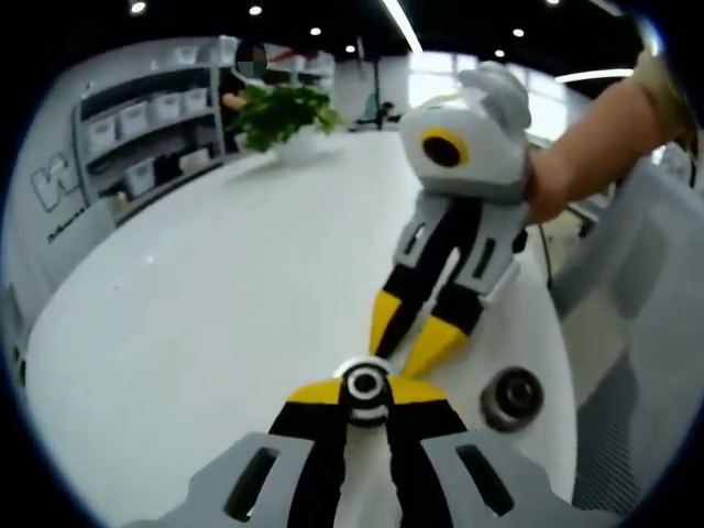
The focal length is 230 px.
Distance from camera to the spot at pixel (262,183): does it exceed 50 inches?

no

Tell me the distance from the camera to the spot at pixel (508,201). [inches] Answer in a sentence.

The camera is 4.6 inches from the spot at pixel (508,201).

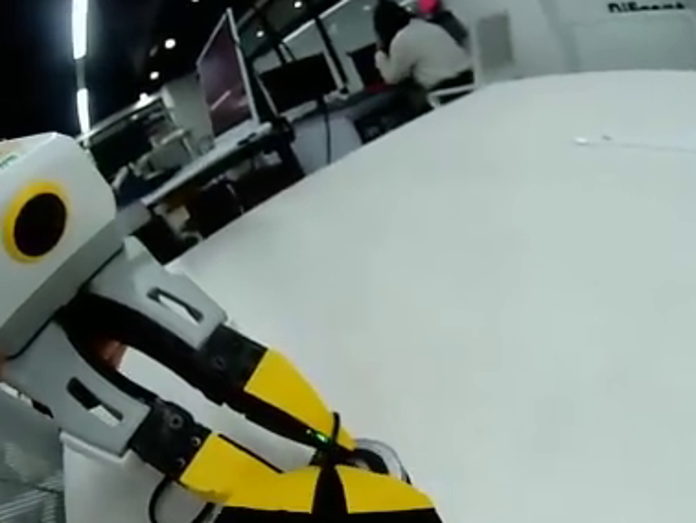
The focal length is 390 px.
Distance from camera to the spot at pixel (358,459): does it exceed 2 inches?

yes

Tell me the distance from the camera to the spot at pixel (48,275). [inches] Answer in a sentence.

The camera is 4.1 inches from the spot at pixel (48,275).

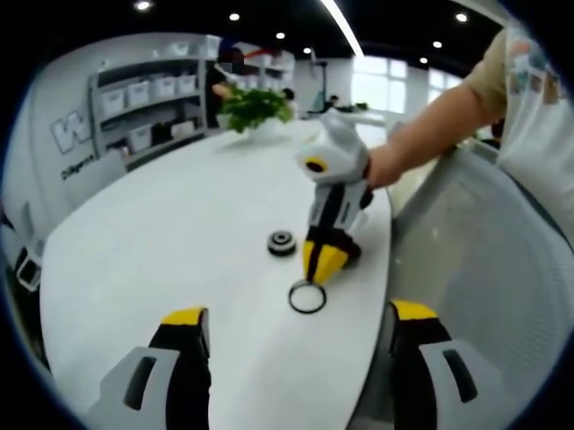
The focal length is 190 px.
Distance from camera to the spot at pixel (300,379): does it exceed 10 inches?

no

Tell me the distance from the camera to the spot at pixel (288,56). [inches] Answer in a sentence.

The camera is 132.3 inches from the spot at pixel (288,56).

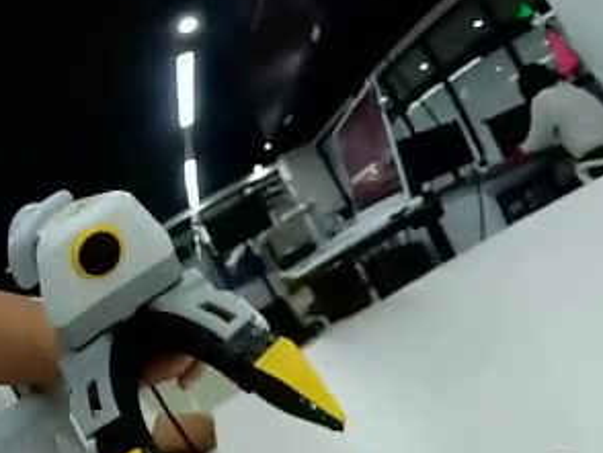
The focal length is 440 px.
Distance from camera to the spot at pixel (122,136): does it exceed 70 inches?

yes

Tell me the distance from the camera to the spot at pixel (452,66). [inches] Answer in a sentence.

The camera is 145.3 inches from the spot at pixel (452,66).

